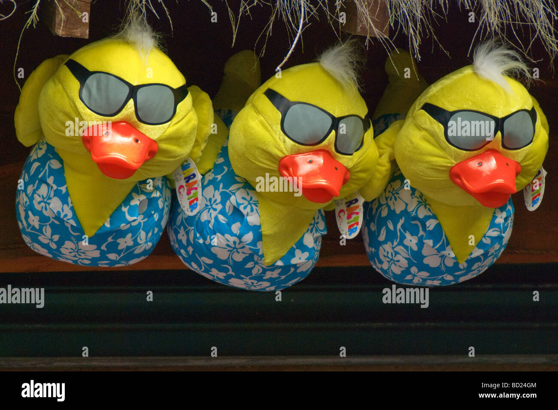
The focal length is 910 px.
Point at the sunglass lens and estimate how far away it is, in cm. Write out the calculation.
Location: (470, 130)
Opposite edges: (447, 130), (495, 130)
Size in pixels = 495 − 447 = 48 px
Real size ≈ 5.6 cm
Depth = focal length × real size / size in pixels = 910 × 5.6 / 48 = 106.2 cm
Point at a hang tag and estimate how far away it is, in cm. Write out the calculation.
Location: (189, 187)
Opposite edges: (186, 158), (192, 215)
Size in pixels = √((192 − 186)² + (215 − 158)²) = 57 px
Real size ≈ 7.1 cm
Depth = focal length × real size / size in pixels = 910 × 7.1 / 57 = 113.4 cm
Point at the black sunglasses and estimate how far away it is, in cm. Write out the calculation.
Location: (122, 92)
Opposite edges: (66, 65), (176, 107)
Size in pixels = √((176 − 66)² + (107 − 65)²) = 118 px
Real size ≈ 13.5 cm
Depth = focal length × real size / size in pixels = 910 × 13.5 / 118 = 104.1 cm
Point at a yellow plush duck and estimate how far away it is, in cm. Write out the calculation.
Location: (105, 148)
Opposite edges: (68, 260), (144, 22)
Size in pixels = √((144 − 68)² + (260 − 22)²) = 250 px
Real size ≈ 29.5 cm
Depth = focal length × real size / size in pixels = 910 × 29.5 / 250 = 107.4 cm
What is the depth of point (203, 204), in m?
1.15
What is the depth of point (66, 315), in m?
1.42
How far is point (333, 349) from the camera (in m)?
1.46
